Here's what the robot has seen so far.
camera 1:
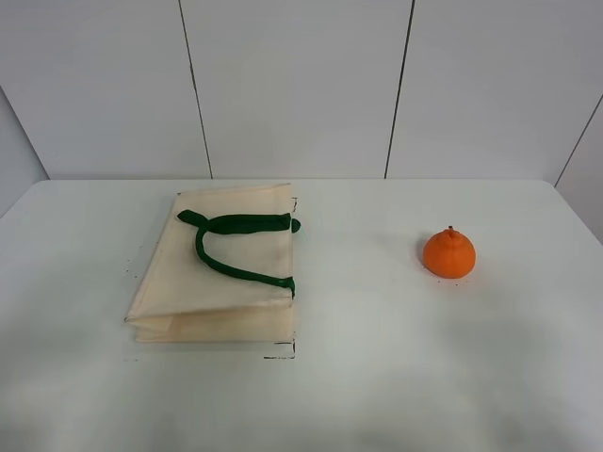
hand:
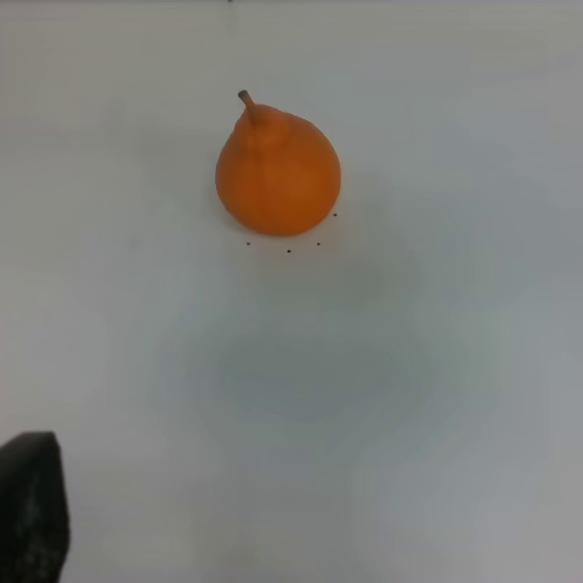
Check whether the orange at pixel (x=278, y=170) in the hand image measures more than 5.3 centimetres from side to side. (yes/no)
Yes
